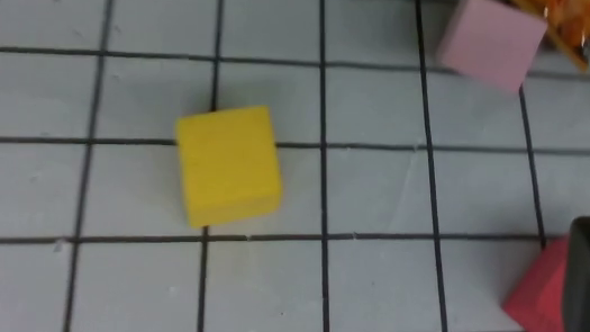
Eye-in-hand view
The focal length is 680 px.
Question: How wide is the yellow block from the gripper's point of view? Reply in plain English.
Answer: 3.7 cm

Question: Say the depth of the yellow block. Reply in plain English.
Answer: It's about 26.3 cm away.

